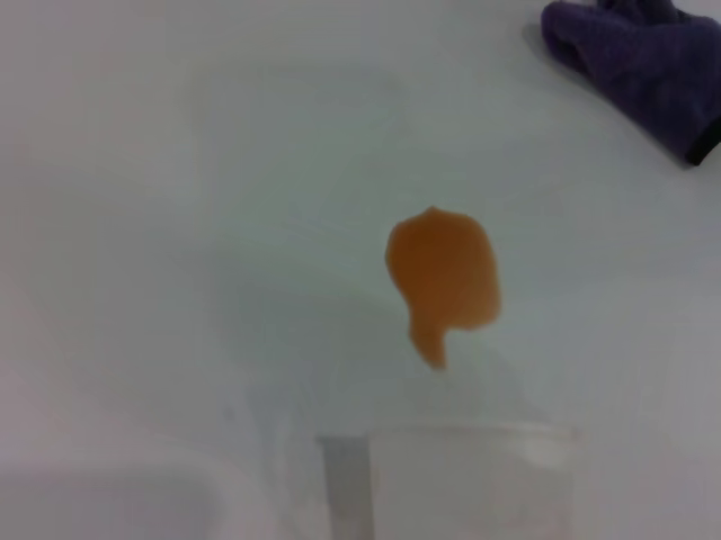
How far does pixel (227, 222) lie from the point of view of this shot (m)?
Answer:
0.29 m from the camera.
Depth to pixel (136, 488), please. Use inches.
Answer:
Close to 9 in.
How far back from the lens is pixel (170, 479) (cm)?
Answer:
The camera is 24 cm from pixel (170, 479).
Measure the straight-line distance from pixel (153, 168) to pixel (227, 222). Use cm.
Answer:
Roughly 4 cm in a straight line.
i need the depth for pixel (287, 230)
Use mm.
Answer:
The depth is 294 mm.
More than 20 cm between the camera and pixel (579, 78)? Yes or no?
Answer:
yes
